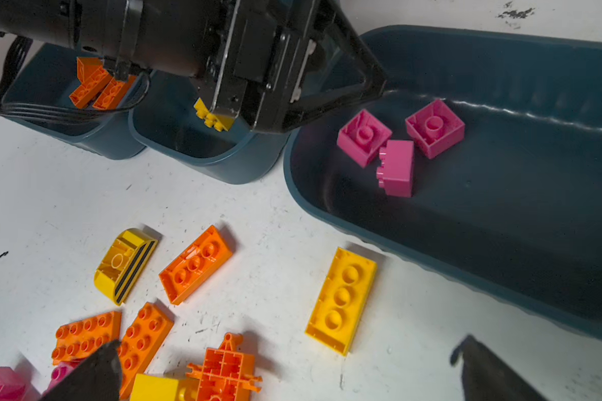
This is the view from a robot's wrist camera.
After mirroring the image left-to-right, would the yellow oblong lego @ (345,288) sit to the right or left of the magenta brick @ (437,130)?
Right.
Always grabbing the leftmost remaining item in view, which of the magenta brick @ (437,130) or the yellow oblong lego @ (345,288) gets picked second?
The magenta brick.
